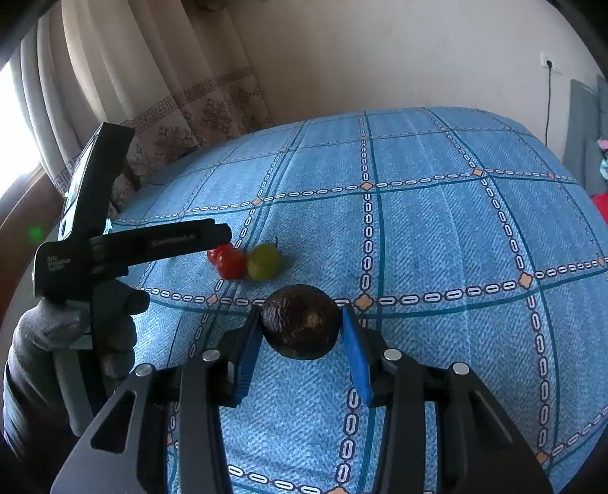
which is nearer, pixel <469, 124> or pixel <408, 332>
Going with pixel <408, 332>.
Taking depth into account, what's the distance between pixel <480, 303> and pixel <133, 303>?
Approximately 229mm.
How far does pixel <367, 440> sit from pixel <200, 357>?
Close to 99mm.
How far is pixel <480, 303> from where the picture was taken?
Pixel <480, 303> sits about 117mm away.
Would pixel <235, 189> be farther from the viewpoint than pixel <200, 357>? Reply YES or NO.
YES
